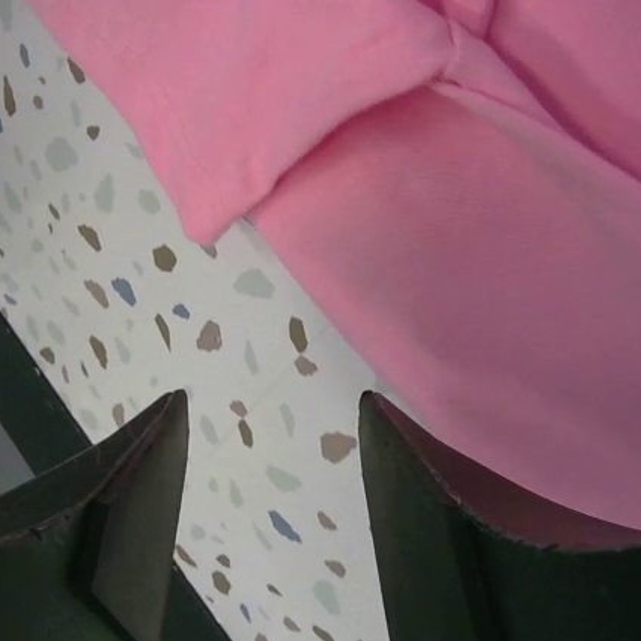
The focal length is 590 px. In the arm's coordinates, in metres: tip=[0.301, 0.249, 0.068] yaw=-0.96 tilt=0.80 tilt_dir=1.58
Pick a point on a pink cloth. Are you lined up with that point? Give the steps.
Pink cloth: at (488, 155)
Where the gripper would land if lowered vertically: (384, 334)
Offset right in the picture ~ 0.024 m
Offset up in the picture ~ 0.057 m
Picture right, in the arm's axes = (cos(yaw), sin(yaw)) = (cos(-0.96), sin(-0.96)) = (0.574, -0.819)
Picture up, in the arm's axes = (-sin(yaw), cos(yaw)) = (0.819, 0.574)
Move = offset right * picture right + offset up * picture up = 0.024 * (0.574, -0.819) + 0.057 * (0.819, 0.574) = (0.060, 0.013) m
New position = tip + move = (0.301, 0.249) + (0.060, 0.013) = (0.361, 0.262) m
Length of the move = sqrt(0.060**2 + 0.013**2) = 0.061 m
Lined up (within 0.02 m)? 0.061 >= 0.02, so no
